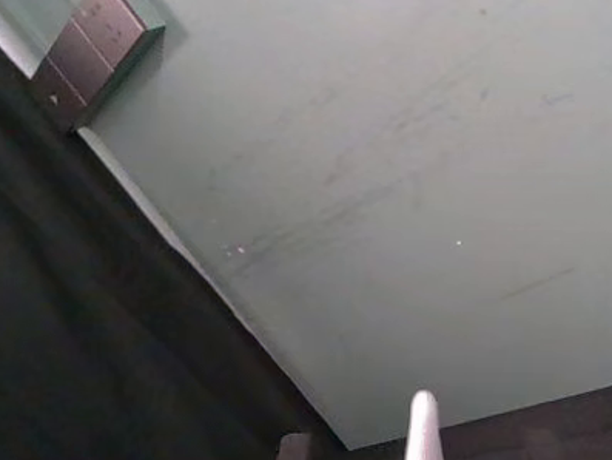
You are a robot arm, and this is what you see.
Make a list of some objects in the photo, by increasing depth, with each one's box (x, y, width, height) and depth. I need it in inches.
1. brown metal block: [48, 20, 66, 82], 32.7 in
2. brown metal block: [31, 59, 57, 71], 34.8 in

